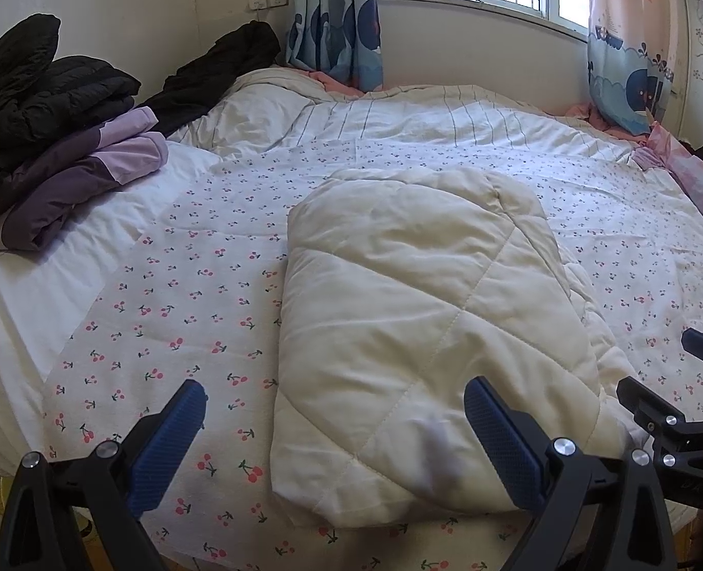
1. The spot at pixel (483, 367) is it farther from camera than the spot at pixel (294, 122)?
no
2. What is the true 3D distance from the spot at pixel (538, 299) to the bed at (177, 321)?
roughly 12.2 inches
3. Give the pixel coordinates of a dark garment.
(218, 78)
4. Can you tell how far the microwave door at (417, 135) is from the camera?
I can't see the microwave door here.
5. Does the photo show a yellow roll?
no
